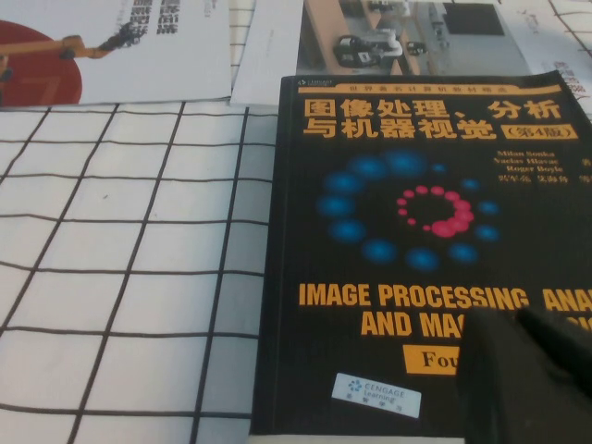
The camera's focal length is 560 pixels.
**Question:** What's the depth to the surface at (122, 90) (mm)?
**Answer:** Around 435 mm.

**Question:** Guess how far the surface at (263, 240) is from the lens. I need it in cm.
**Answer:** Around 31 cm.

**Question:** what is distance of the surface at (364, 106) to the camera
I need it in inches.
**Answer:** Around 14 in.

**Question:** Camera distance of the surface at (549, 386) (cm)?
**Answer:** Around 8 cm.

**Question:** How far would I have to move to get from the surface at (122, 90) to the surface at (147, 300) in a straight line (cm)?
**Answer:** Around 22 cm.

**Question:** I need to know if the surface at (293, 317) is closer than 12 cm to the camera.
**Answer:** Nope.

